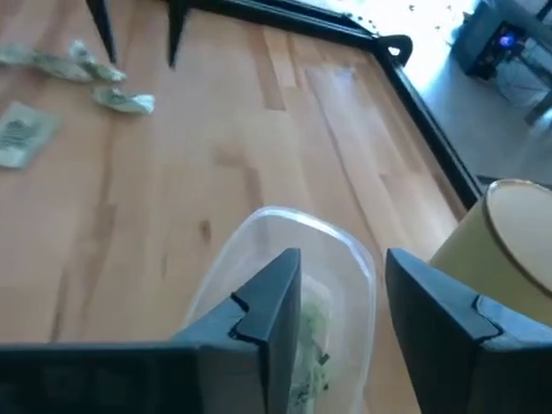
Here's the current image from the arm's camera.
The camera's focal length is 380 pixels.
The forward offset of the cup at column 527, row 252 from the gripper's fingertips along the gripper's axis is 3.1 inches.
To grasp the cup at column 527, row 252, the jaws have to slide right.
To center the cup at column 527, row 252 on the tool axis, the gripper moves 3.9 inches right and 1.4 inches down.
